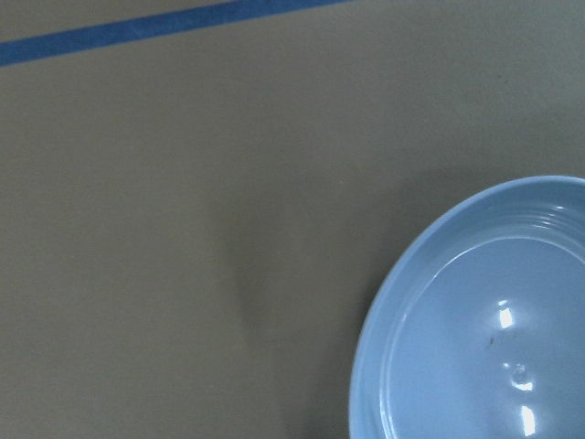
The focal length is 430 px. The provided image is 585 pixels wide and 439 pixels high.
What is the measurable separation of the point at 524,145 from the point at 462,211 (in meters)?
0.063

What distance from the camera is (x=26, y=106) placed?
174mm

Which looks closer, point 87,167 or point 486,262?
point 87,167

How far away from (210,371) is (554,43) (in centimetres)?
24.3

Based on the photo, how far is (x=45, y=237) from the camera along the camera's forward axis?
175 mm

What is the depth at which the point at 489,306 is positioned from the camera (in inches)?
8.29

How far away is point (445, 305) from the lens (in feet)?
0.678

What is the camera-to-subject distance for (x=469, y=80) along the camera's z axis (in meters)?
0.217

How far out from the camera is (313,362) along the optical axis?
197 millimetres

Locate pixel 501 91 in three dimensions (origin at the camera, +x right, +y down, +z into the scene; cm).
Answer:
(10.8, -6.7, 22.0)

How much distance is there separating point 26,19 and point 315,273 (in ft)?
0.536

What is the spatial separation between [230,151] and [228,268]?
0.172ft

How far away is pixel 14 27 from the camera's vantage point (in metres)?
0.174

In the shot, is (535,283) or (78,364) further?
(535,283)

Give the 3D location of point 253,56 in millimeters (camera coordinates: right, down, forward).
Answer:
(-18, -76, 194)

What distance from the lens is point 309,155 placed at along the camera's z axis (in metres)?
0.198

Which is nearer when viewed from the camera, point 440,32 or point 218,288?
point 218,288

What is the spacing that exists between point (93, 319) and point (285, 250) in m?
0.087

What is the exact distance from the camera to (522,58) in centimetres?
22.3

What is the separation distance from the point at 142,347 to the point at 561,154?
0.759 feet

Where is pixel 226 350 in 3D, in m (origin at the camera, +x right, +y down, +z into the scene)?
(-0.030, 0.057, 0.189)
